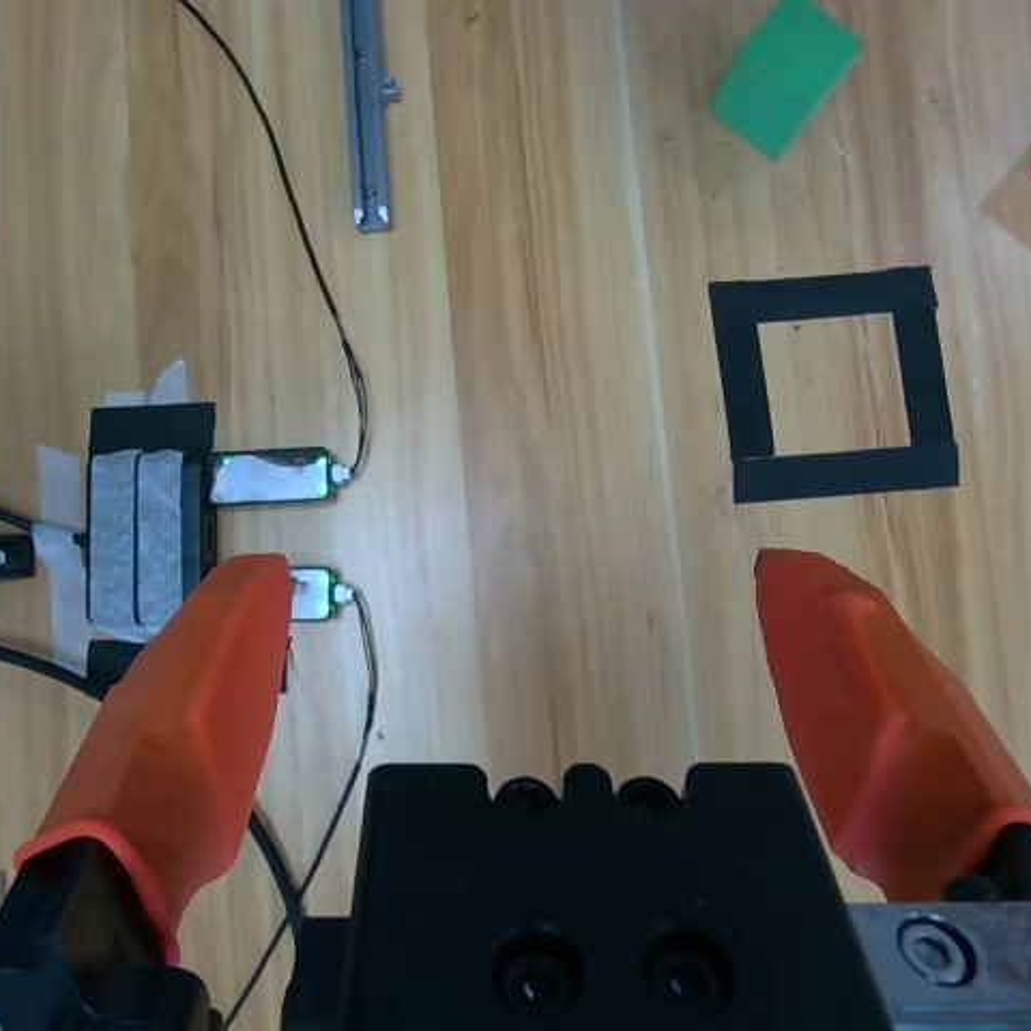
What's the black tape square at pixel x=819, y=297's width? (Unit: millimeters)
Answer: 101 mm
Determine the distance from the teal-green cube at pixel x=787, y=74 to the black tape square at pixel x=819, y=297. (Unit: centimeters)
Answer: 9.5 cm
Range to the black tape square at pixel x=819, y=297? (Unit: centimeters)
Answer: 38.3 cm
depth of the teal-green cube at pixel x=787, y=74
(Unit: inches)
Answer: 13.7 in
